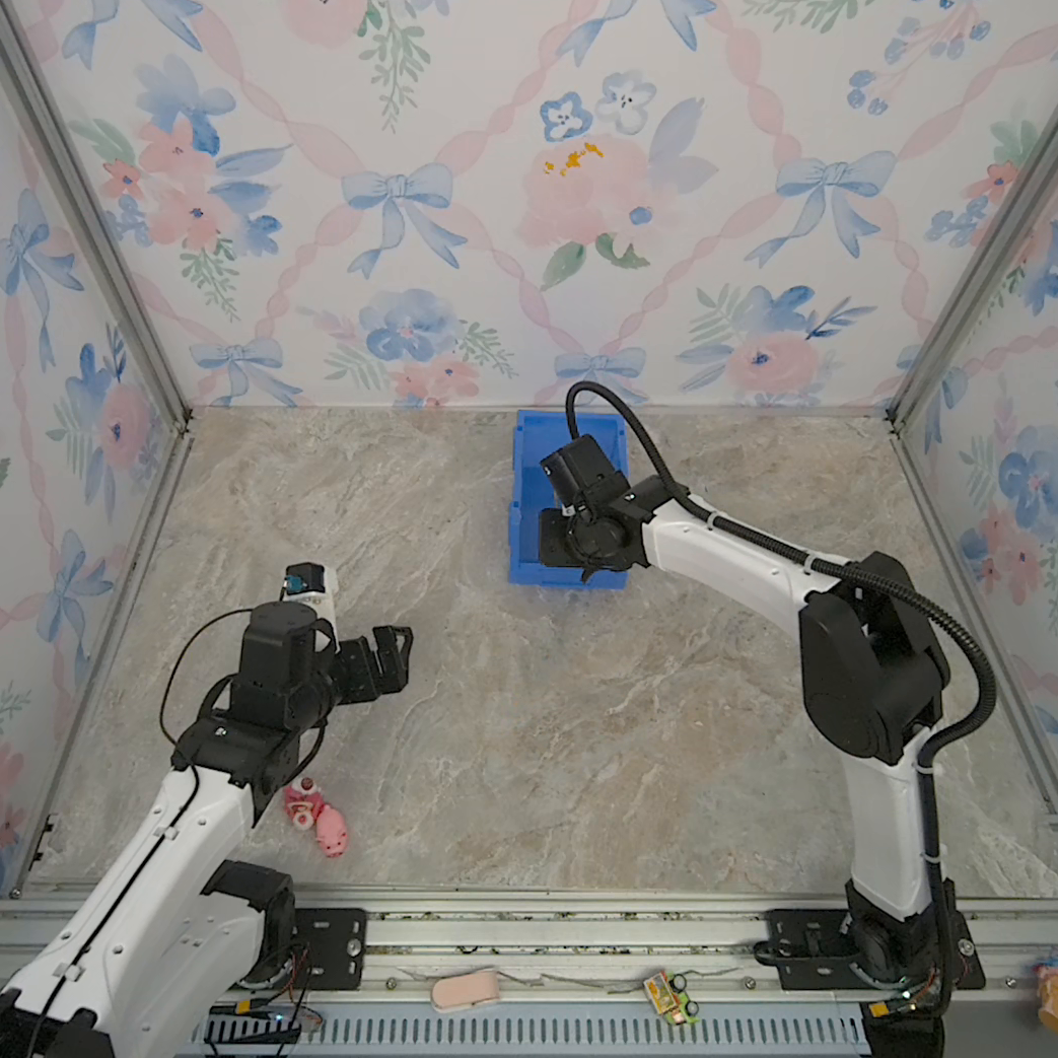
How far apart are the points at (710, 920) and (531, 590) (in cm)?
42.6
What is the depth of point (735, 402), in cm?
125.2
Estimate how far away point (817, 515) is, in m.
1.101
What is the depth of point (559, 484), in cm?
78.8
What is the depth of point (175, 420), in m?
1.247
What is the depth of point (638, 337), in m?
1.152
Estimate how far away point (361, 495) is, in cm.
112.3
